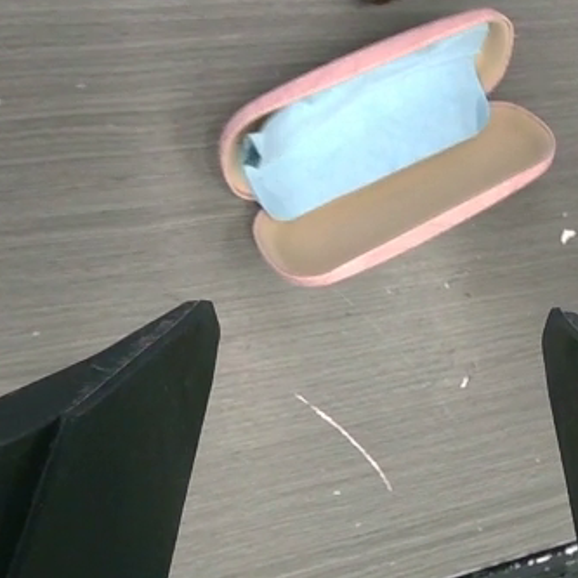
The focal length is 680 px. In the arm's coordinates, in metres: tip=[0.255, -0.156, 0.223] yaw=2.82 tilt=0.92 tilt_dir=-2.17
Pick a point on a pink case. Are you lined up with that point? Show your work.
Pink case: pixel (354, 233)
Going straight down, the gripper lands at: (241, 267)
Error right in the picture ≈ 0.048 m
Error up in the picture ≈ 0.017 m
Picture right, in the arm's axes = (cos(yaw), sin(yaw)) = (cos(2.82), sin(2.82)) = (-0.949, 0.316)
Picture up, in the arm's axes = (-sin(yaw), cos(yaw)) = (-0.316, -0.949)
Move = error right · picture right + error up · picture up = 0.048 · (-0.949, 0.316) + 0.017 · (-0.316, -0.949) = (-0.051, -0.001) m
New position = tip + move = (0.255, -0.156) + (-0.051, -0.001) = (0.204, -0.157) m
Distance to move = √((-0.051)² + (-0.001)²) = 0.051 m
Lined up (within 0.02 m)? 0.051 ≥ 0.02, so no
